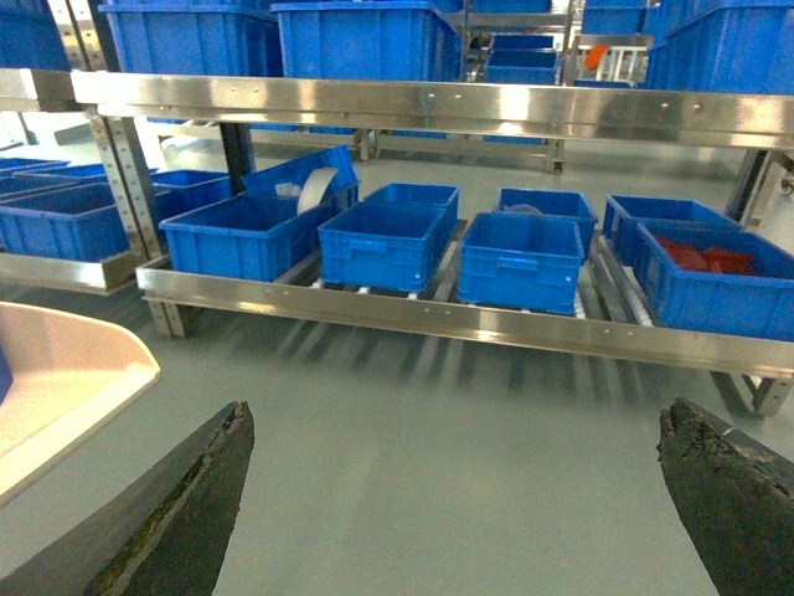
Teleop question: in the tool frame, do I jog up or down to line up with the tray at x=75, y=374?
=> down
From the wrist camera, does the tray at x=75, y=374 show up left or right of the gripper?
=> left
